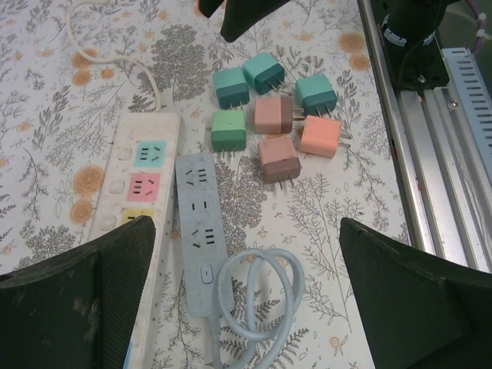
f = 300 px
Query: Is the teal plug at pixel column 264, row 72 too wide for gripper fingers that max out at 20 mm?
Options: Yes | No
Result: Yes
Query: Is the socket strip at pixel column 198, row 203 wider than 98 mm in width?
Options: No | Yes
Result: No
Query: Relative to where the socket strip is in the frame, is the teal plug up or down?
Options: up | down
Result: up
